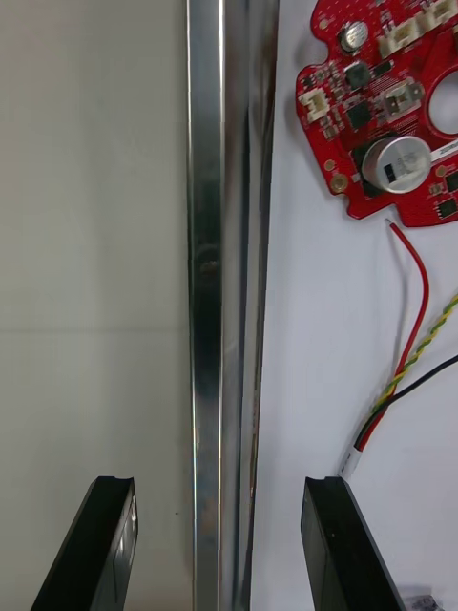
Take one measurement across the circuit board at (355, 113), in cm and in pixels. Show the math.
Actual span ≈ 4.1 cm
Edges: (298, 113), (428, 113)
Span in the image = 428 - 298 = 130 px
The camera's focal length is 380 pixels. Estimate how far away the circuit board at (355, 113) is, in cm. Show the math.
Depth = focal length · actual span / span in the image = 380 · 4.1 / 130 = 12.0 cm
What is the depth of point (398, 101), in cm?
11.6
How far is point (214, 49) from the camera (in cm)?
9.8
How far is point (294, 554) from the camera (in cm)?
18.0
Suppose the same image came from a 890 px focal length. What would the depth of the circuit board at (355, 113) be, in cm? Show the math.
Depth = focal length · actual span / span in the image = 890 · 4.1 / 130 = 28.1 cm
